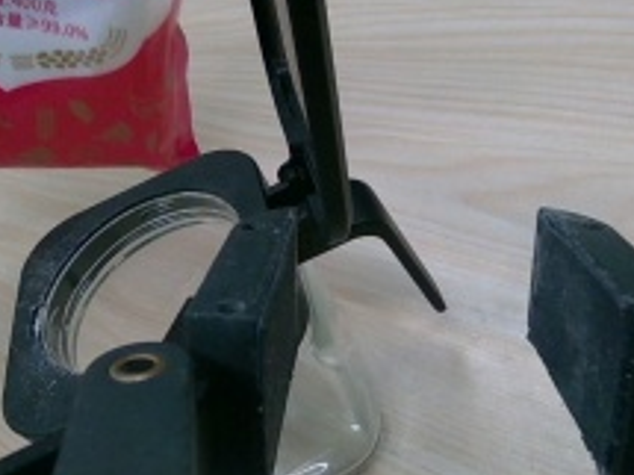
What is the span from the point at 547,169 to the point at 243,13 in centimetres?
26.2

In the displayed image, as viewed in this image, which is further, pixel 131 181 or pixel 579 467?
pixel 131 181

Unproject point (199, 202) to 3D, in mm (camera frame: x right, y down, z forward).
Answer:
(-33, -10, 182)

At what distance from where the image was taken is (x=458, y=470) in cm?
18.5

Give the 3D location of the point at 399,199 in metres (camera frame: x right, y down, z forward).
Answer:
(0.035, -0.016, 0.265)

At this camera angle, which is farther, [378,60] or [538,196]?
[378,60]

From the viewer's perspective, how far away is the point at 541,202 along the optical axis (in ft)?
0.775

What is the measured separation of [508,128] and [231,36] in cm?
21.5

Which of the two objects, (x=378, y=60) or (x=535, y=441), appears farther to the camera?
(x=378, y=60)

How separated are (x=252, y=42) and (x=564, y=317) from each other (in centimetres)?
34.5

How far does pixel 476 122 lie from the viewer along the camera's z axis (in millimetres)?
278

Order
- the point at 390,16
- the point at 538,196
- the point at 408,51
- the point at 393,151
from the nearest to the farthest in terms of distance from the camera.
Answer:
the point at 538,196, the point at 393,151, the point at 408,51, the point at 390,16

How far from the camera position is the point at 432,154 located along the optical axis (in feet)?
0.899

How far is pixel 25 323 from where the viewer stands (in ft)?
0.562

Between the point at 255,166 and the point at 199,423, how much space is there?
11.8 cm

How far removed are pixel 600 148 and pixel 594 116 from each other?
2.0cm

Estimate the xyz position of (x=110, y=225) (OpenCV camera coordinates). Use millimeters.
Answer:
(-58, -4, 186)

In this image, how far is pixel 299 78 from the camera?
0.333 feet

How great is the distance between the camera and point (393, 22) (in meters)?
0.356

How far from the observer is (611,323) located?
2.90 inches

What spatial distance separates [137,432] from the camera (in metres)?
0.062

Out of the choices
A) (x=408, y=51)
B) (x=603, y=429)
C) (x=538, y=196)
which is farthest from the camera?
(x=408, y=51)

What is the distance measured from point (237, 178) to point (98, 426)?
0.119 meters
